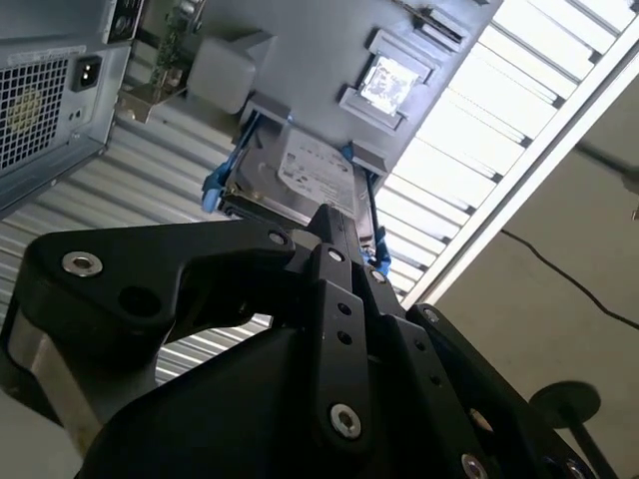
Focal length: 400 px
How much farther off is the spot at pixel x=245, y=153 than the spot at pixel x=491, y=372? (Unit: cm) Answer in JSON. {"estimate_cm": 15.6}
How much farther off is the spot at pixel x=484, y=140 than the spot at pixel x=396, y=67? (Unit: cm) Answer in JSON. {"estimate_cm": 4.8}
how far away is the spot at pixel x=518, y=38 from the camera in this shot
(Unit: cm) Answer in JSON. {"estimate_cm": 31.2}
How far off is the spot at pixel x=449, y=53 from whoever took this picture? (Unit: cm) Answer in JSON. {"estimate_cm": 31.0}
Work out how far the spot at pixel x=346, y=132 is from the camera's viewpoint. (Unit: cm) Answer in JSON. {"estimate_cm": 34.5}
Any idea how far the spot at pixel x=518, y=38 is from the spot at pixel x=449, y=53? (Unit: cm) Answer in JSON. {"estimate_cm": 5.8}
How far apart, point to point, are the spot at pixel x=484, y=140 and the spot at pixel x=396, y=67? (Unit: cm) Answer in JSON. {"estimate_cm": 11.1}
